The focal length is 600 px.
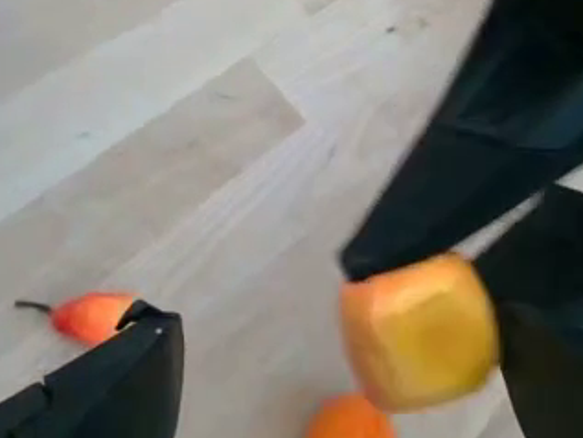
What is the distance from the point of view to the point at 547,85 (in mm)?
120

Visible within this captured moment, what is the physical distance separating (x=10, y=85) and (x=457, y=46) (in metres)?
0.270

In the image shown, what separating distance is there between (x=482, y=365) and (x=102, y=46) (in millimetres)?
264

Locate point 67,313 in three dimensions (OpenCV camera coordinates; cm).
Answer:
(-9.5, 4.0, 24.9)

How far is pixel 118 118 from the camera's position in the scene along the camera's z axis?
0.295 meters

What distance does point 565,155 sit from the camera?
4.16 inches

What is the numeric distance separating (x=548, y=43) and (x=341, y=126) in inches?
8.62

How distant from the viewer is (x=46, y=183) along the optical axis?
27.4cm

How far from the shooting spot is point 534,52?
125mm

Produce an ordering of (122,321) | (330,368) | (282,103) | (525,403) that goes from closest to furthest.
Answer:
(525,403), (122,321), (330,368), (282,103)

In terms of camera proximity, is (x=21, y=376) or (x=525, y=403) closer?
(x=525, y=403)

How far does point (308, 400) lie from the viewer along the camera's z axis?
290 millimetres

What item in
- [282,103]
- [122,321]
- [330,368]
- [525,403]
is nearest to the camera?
[525,403]

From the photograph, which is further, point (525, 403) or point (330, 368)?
point (330, 368)

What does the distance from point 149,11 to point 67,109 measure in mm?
73

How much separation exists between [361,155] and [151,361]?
0.876 ft

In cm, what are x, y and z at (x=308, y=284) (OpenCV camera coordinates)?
(0.8, 3.4, 30.7)

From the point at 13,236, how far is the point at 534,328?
0.770 feet

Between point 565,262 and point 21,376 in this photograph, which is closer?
point 565,262

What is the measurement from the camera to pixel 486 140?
0.112 meters

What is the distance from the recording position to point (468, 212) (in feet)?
0.350

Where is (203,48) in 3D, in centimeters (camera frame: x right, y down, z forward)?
(-4.8, -9.2, 32.3)

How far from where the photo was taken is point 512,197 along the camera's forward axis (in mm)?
107
